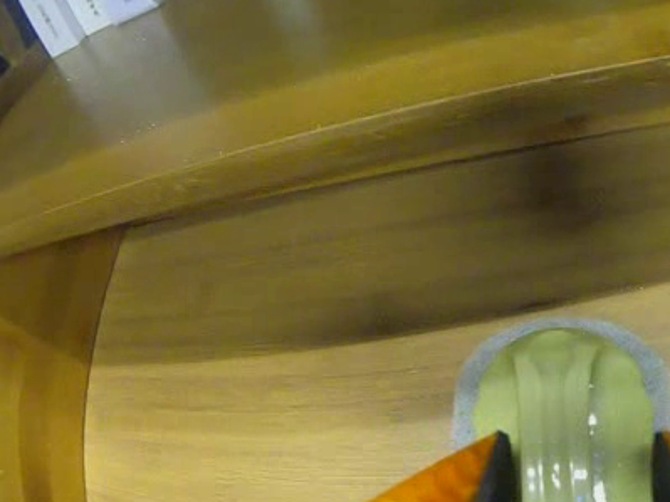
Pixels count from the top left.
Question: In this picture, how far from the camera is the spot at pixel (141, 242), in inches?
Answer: 13.2 in

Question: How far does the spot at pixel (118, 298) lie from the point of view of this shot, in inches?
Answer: 12.4 in

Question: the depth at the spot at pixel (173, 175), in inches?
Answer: 5.8 in

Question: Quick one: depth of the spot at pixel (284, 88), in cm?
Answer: 15.0 cm

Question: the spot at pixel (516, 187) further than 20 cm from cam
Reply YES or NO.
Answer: YES

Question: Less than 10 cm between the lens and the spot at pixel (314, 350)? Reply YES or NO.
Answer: NO

